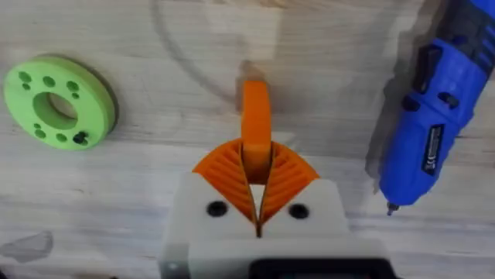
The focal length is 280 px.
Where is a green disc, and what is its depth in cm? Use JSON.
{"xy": [60, 105], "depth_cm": 26.7}
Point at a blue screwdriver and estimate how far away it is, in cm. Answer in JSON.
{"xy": [456, 60], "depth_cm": 19.5}
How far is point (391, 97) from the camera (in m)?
0.250
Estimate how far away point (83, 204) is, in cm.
34.4
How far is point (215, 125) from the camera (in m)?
0.274
